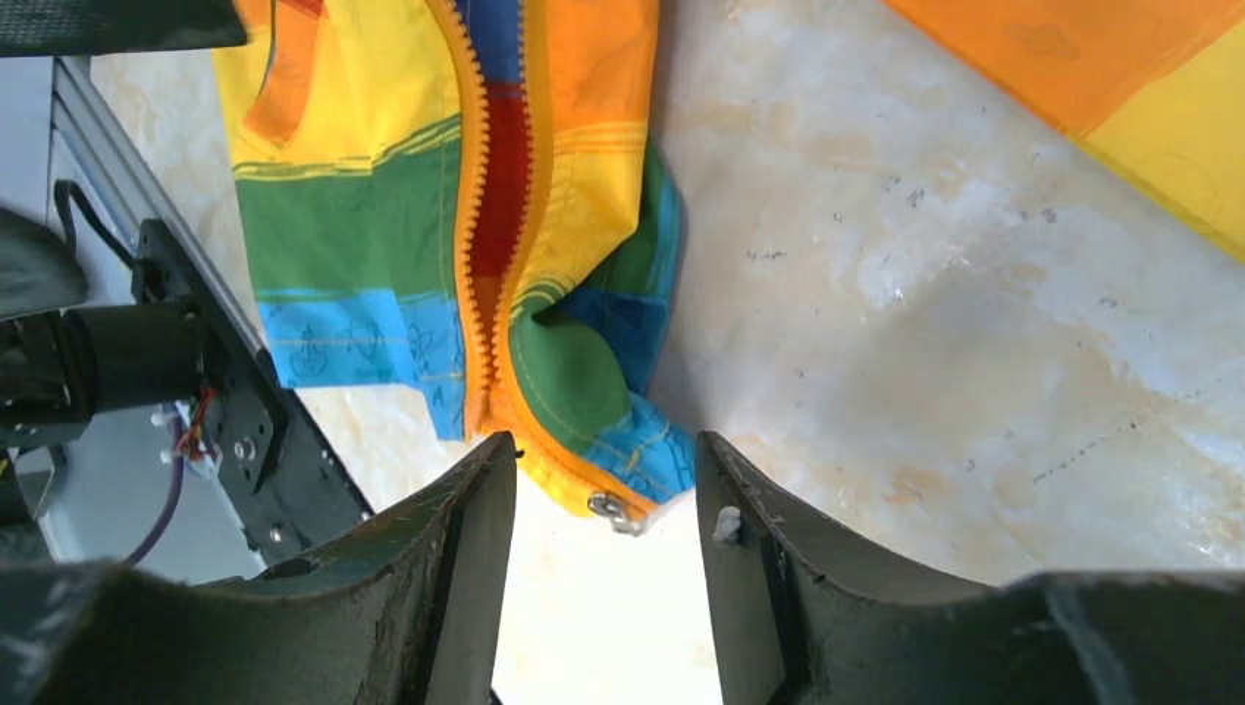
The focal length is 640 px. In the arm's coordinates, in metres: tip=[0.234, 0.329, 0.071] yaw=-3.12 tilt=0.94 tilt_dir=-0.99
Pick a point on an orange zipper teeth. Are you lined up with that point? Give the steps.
Orange zipper teeth: at (473, 165)
Where the gripper would land, going straight down: (723, 405)
Gap right in the image ≈ -0.057 m
Gap up in the image ≈ 0.071 m
Image right, in the arm's axes = (cos(yaw), sin(yaw)) = (cos(-3.12), sin(-3.12)) = (-1.000, -0.022)
Image up, in the arm's axes = (-sin(yaw), cos(yaw)) = (0.022, -1.000)
Move = gap right × image right + gap up × image up = -0.057 × (-1.000, -0.022) + 0.071 × (0.022, -1.000) = (0.059, -0.070) m
New position = tip + move = (0.234, 0.329) + (0.059, -0.070) = (0.293, 0.259) m
Length of the move = √(0.059² + (-0.070)²) = 0.092 m
Lined up (within 0.02 m)? 0.092 ≥ 0.02, so no
